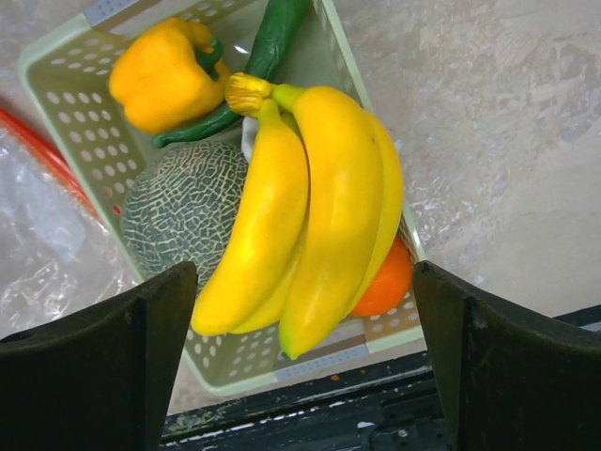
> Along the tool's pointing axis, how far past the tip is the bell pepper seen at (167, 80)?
15.5 centimeters.
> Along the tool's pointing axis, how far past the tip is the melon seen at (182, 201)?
7.4 centimeters.
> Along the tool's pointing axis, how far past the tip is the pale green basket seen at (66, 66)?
17.4 centimeters.
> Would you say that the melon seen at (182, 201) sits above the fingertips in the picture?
Yes.
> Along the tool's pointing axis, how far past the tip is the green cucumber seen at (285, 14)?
20.5 centimeters.
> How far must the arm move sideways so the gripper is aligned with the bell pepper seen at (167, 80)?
Left: 9.4 centimeters.
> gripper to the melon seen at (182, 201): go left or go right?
Left.
